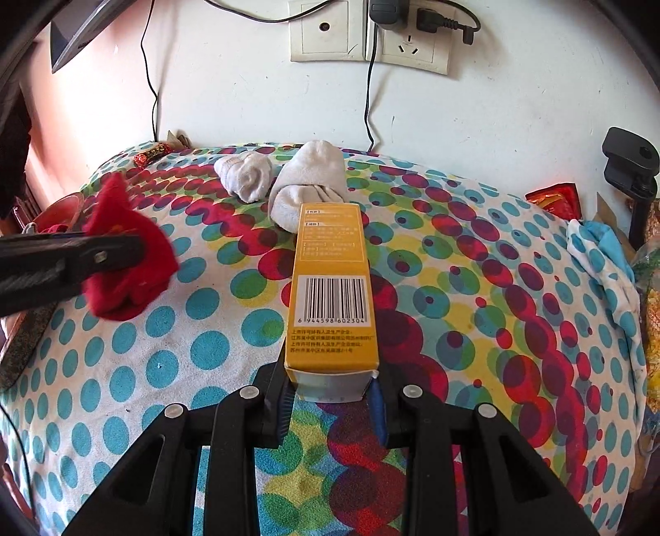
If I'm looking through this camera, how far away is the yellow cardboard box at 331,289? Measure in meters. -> About 0.090 m.
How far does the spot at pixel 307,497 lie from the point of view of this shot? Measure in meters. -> Close to 0.081 m.
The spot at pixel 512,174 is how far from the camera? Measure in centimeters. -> Estimated at 22.0 cm.
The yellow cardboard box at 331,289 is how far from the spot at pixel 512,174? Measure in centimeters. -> Somewhere around 28.0 cm.
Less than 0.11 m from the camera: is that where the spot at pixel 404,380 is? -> Yep.
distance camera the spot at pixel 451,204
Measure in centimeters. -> 21.1 cm, roughly.
